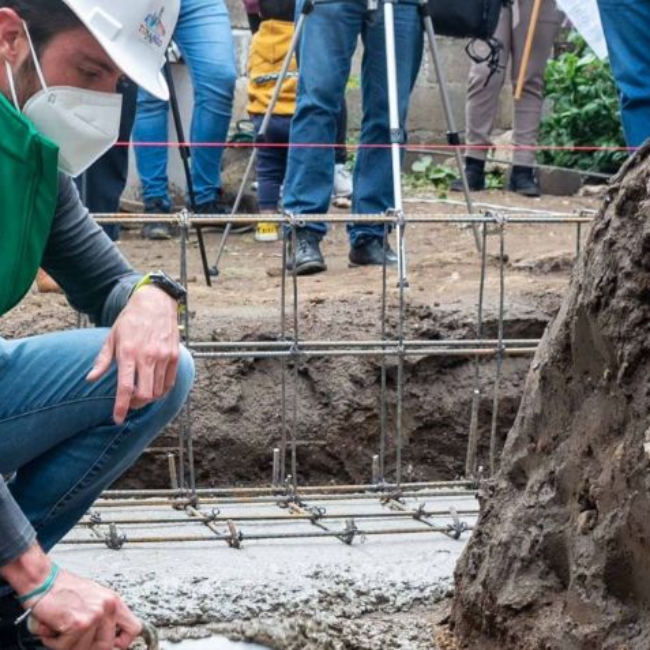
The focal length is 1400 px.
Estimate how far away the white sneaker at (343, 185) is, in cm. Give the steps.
Opposite edges: (344, 163), (341, 207)
Physical size across the line of sight ≈ 25.0 cm
Size in the image = √((344 - 341)² + (207 - 163)²) = 44 px
Depth = focal length × physical size / size in the image = 1400 × 25.0 / 44 = 795.5 cm
